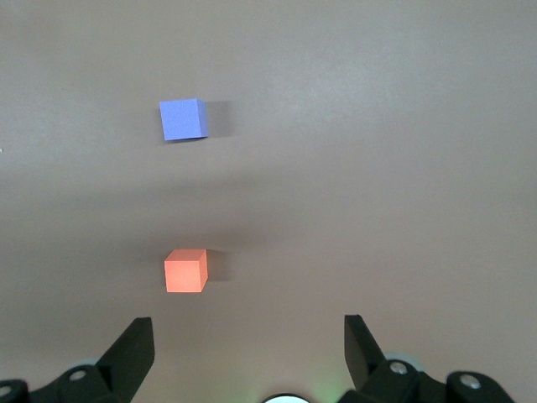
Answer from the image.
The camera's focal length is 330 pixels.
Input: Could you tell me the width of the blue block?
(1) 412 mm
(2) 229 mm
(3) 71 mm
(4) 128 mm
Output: 3
